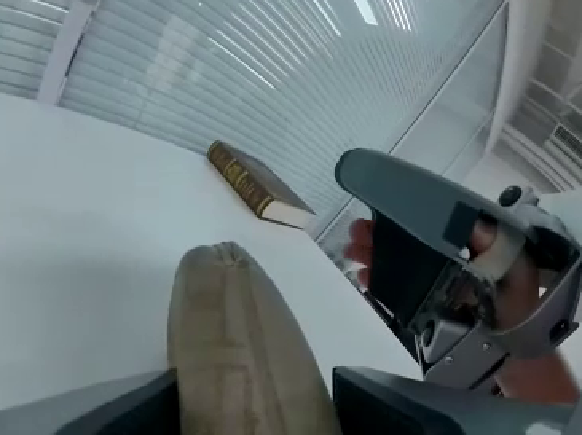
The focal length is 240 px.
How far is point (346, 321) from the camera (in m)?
0.341
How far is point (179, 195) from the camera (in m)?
0.314
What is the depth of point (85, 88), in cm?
29.6
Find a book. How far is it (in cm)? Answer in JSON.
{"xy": [263, 192], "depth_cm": 40.5}
